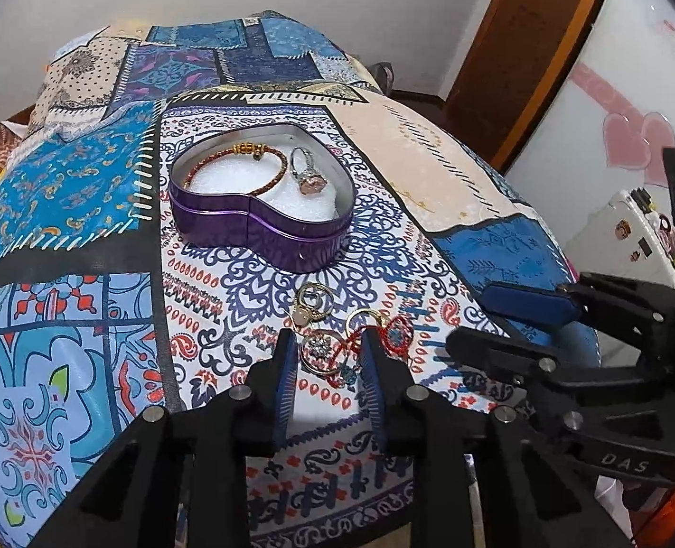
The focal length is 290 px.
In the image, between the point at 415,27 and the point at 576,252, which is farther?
the point at 415,27

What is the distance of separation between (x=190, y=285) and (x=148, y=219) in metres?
0.06

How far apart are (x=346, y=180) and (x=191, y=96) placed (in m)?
0.21

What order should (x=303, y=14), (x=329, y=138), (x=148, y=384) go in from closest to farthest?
(x=148, y=384), (x=329, y=138), (x=303, y=14)

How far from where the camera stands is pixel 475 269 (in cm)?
17.2

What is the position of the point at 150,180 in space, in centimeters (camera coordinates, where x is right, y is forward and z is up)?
(-13.1, 16.7, 6.5)

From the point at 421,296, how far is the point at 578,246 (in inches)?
38.46

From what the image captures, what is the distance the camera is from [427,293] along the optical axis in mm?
154

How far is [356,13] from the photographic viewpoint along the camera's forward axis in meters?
1.11

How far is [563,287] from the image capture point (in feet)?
0.40

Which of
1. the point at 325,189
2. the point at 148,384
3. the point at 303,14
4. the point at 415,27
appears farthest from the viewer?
the point at 415,27

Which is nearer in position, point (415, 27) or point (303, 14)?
point (303, 14)

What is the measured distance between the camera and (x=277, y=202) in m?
0.14

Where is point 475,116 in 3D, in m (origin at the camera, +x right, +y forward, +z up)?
(0.939, 1.595, 1.044)

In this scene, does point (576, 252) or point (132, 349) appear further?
point (576, 252)

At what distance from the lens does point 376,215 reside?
188mm

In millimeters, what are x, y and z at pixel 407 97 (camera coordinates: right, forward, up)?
(515, 1789, 1274)

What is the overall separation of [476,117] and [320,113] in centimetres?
185.3

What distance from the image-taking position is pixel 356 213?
0.619ft

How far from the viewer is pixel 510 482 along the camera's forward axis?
4.3 cm

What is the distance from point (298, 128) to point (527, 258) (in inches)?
7.64

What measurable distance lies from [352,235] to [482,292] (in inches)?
3.31

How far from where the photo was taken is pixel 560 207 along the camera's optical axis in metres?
0.85
